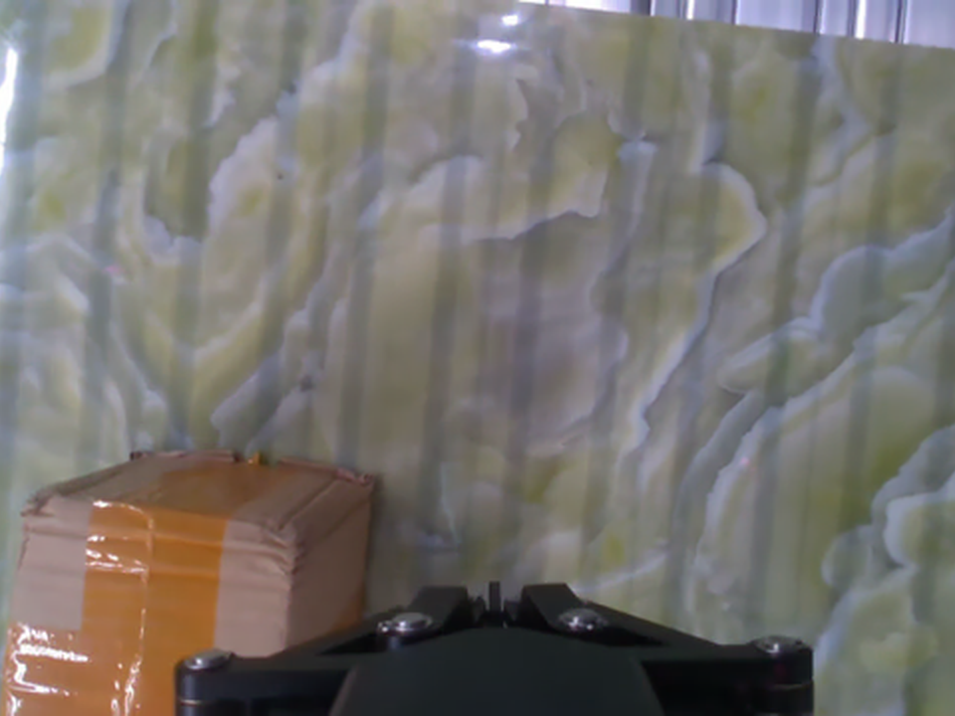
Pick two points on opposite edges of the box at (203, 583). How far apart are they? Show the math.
True size ≈ 13.8 cm
Edges: (14, 583), (363, 583)
Apparent size = 363 - 14 = 349 px
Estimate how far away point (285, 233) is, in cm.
41.2
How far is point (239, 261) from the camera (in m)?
0.412
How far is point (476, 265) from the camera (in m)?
0.414
